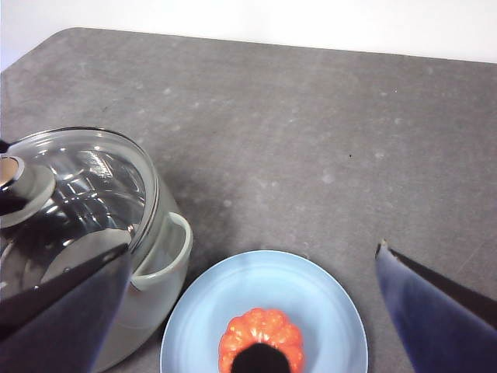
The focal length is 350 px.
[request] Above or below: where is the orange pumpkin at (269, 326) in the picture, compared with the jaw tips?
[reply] Below.
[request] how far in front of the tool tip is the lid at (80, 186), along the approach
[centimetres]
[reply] 28.0cm.
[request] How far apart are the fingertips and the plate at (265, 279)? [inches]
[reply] 11.0in.
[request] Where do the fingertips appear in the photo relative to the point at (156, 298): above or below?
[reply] Above.
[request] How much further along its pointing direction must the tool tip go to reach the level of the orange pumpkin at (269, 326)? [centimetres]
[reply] 13.3cm.
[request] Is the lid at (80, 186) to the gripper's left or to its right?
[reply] Left.
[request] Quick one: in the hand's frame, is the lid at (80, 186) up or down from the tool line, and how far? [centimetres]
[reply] Down 8.3cm.
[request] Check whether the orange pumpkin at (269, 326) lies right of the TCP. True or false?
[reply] True.
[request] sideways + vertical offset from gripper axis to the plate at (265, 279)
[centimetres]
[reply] Right 1.3cm, down 17.4cm.
